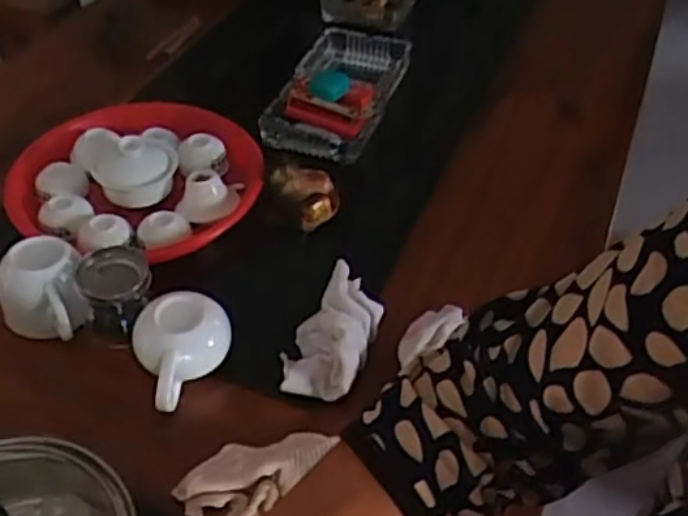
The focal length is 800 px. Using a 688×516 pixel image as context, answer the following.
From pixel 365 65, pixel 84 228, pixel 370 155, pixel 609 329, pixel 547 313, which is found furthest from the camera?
pixel 365 65

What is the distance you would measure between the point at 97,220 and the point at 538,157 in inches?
18.88

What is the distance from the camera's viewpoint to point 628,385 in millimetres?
305

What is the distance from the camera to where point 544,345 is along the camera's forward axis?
0.33 m

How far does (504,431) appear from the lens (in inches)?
13.83

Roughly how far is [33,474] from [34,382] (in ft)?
0.48

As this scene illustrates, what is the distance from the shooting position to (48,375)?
2.197ft

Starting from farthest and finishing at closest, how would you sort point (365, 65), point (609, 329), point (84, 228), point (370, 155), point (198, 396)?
point (365, 65)
point (370, 155)
point (84, 228)
point (198, 396)
point (609, 329)

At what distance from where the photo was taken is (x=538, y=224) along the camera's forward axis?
0.85 m

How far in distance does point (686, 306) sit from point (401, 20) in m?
0.90

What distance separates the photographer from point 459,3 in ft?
3.85

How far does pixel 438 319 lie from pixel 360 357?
72mm

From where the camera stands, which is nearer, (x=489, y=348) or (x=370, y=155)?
(x=489, y=348)

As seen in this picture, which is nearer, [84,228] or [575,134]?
[84,228]

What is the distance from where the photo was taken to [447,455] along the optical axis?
34.8cm

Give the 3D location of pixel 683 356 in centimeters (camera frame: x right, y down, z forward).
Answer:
(12.1, 3.5, 28.4)

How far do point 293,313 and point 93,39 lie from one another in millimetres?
475

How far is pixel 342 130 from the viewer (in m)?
0.90

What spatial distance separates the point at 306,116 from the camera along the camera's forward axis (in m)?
0.90

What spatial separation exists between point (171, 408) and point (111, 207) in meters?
0.25

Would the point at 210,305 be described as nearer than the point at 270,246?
Yes

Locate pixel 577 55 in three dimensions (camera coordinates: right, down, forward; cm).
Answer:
(32.4, -28.1, 110.1)

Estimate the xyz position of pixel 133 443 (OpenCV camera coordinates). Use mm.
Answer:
(-162, 143, 625)
